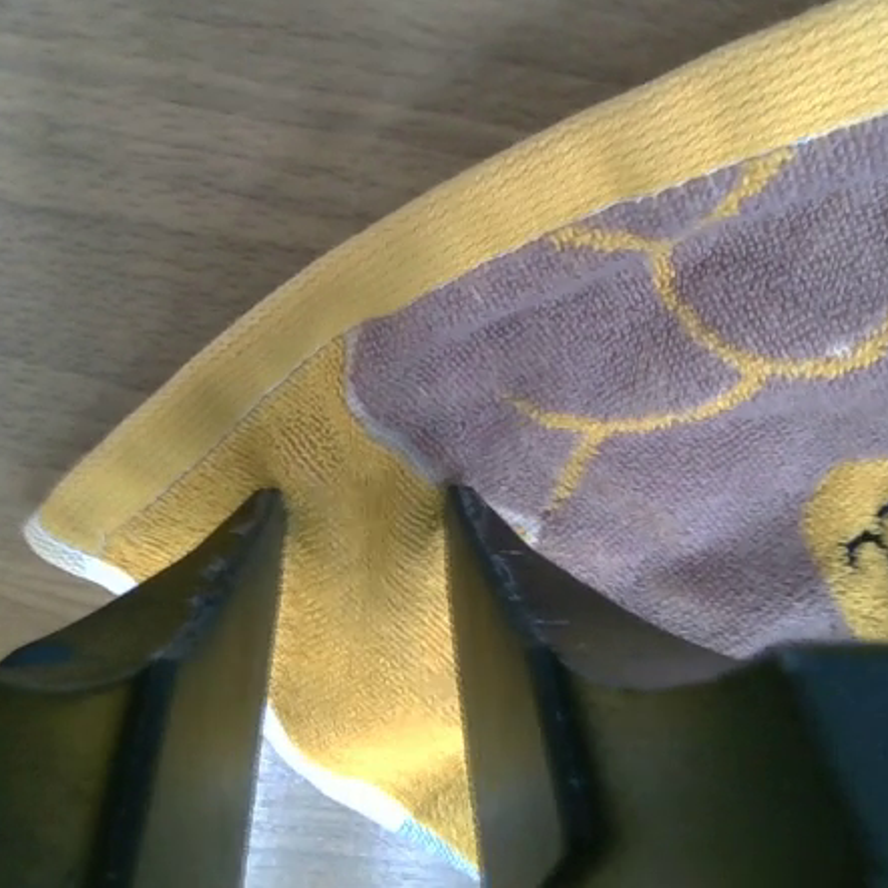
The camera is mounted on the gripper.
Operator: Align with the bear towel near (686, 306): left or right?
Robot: right
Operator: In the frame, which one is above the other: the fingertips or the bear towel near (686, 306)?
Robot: the bear towel near (686, 306)
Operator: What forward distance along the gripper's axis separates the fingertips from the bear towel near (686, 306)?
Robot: 18 millimetres
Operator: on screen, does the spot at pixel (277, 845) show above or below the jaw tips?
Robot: below
